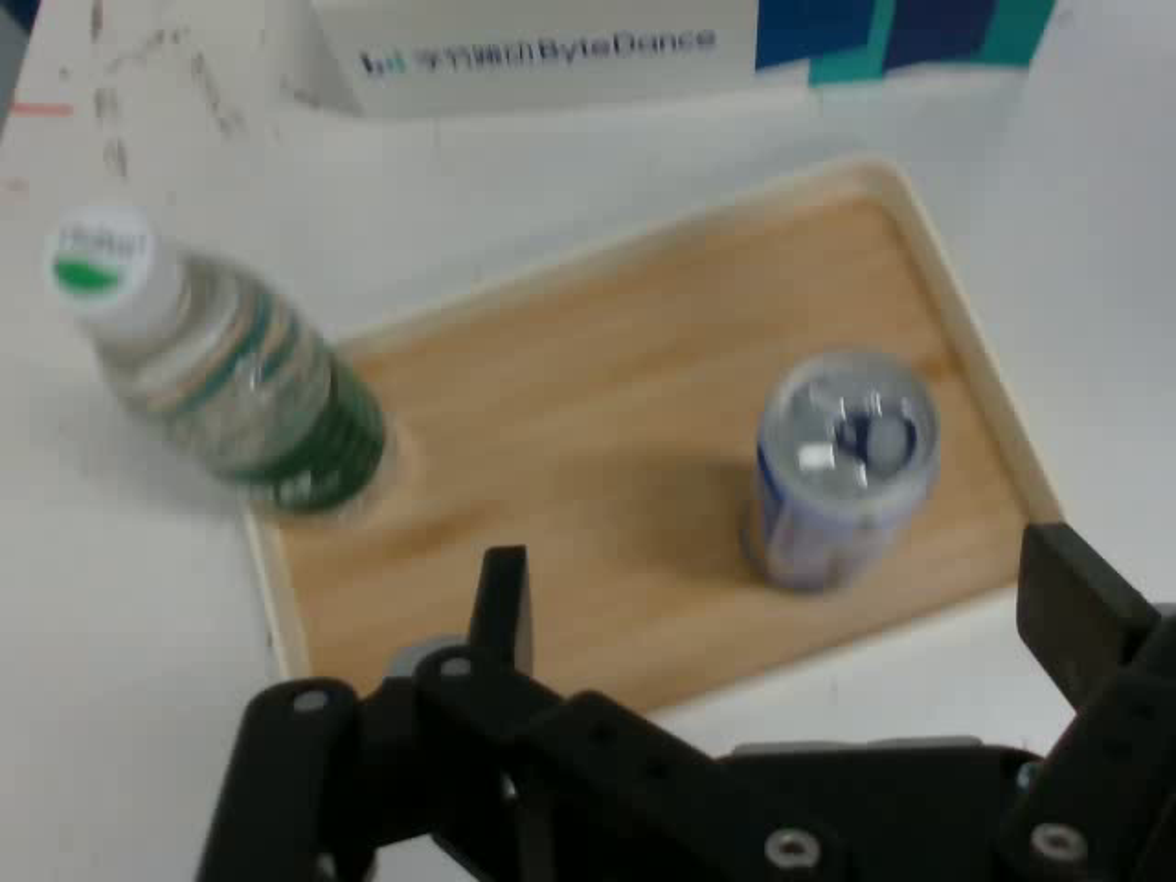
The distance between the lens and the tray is 449 mm.
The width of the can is 50 mm.
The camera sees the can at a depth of 316 mm.
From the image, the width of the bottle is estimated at 54 mm.
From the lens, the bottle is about 331 mm away.
